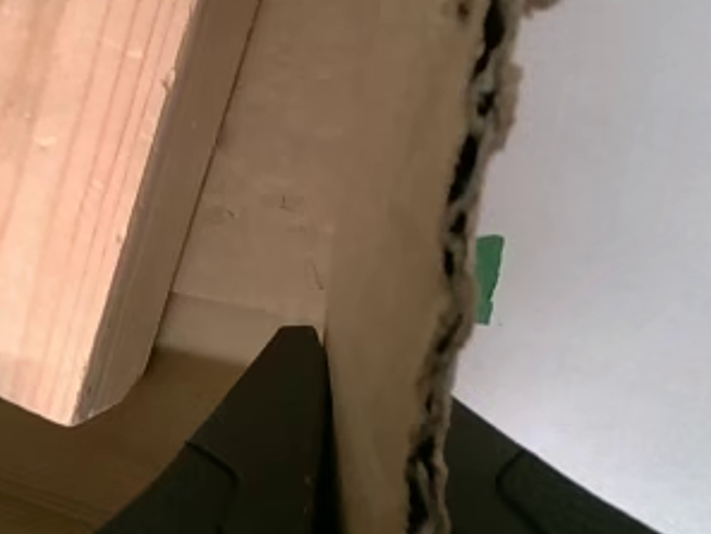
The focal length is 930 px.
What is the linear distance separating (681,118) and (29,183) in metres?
0.148

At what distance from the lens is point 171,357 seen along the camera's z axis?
0.812 ft

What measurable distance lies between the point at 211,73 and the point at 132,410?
0.097 m

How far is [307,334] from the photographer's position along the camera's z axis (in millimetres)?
105

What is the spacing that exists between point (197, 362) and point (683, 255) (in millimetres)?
122

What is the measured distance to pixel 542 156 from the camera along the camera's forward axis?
0.741ft

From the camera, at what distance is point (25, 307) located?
0.693ft

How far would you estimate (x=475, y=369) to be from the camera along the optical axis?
0.781 ft

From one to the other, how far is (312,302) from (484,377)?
0.046 meters

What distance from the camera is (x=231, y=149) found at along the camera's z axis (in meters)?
0.235

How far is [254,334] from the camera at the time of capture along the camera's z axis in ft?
0.791

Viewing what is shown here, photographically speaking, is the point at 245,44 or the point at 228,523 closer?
the point at 228,523

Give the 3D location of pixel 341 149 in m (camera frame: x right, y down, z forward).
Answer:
(-0.004, -0.029, 0.228)

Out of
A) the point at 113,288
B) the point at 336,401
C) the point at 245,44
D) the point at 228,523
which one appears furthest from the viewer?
the point at 245,44

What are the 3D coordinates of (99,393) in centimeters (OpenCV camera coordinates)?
(-6.2, 3.1, 22.1)

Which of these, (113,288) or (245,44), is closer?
(113,288)

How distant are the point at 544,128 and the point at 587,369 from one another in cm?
5.8

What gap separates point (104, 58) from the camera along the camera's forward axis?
0.657ft

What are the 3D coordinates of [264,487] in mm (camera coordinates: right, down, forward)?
(-7, 16, 68)

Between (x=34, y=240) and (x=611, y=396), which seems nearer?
(x=34, y=240)

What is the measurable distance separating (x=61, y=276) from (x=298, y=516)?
157 millimetres

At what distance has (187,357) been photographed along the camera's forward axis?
0.247 m

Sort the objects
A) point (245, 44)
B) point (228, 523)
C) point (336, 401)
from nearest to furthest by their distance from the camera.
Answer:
point (228, 523) < point (336, 401) < point (245, 44)
